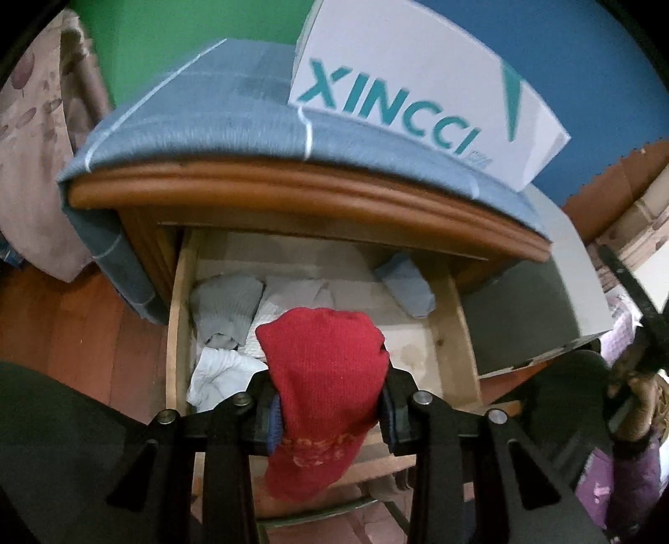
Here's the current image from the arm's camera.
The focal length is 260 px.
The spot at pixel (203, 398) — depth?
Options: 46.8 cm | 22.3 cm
22.3 cm

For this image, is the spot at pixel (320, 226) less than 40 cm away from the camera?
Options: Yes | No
Yes

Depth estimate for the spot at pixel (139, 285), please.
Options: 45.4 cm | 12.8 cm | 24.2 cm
24.2 cm

